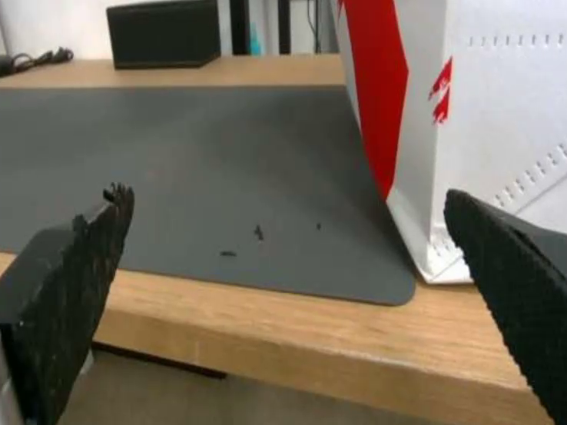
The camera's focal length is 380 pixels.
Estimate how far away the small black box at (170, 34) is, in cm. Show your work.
Actual size ≈ 22.8 cm
Edges: (111, 40), (219, 30)
Apparent size = sqrt((219 - 111)^2 + (40 - 30)^2) = 108 px
Distance from the camera = focal length * actual size / apparent size = 380 * 22.8 / 108 = 80.2 cm
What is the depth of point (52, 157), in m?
0.435
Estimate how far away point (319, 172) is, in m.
0.355
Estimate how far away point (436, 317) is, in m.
0.218
